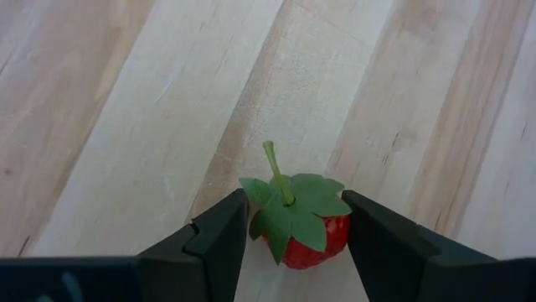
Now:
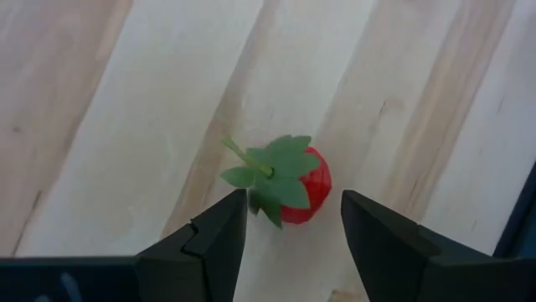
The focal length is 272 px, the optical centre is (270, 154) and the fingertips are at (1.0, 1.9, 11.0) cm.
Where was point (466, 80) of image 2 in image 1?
[483, 107]
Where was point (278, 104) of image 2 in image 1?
[283, 141]
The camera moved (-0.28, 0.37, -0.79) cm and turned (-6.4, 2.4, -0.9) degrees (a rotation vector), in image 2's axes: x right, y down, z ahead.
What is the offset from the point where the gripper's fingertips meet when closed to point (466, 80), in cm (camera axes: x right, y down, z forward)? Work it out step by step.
In image 1: (483, 107)
Lens distortion: small
Corrected for the turn = (483, 107) rotated by (6.4, -2.4, 0.9) degrees = (471, 80)
Parallax in x = 471 - 466 = 5 px, too small to triangulate
Estimated depth ~ 15.7 cm
Right of the camera ~ 11.5 cm
Down from the camera ~ -4.3 cm
Offset = (right, down, depth) - fingertips = (11.5, -4.3, 15.7) - (1.0, 1.9, 11.0) = (10.5, -6.2, 4.7) cm
Between the fingers? no
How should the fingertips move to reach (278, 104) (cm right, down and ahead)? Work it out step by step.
In image 1: (283, 141)
Lens distortion: small
Corrected for the turn = (283, 141) rotated by (6.4, -2.4, 0.9) degrees = (272, 110)
Parallax in x = 272 - 278 = -6 px, too small to triangulate
Estimated depth ~ 12.6 cm
Right of the camera = (x - centre x) * depth / focal length = (278 - 270) * 12.6 / 272 = 0.4 cm
Down from the camera = (y - centre y) * depth / focal length = (104 - 154) * 12.6 / 272 = -2.3 cm
Offset = (right, down, depth) - fingertips = (0.4, -2.3, 12.6) - (1.0, 1.9, 11.0) = (-0.6, -4.2, 1.6) cm
Between the fingers? no
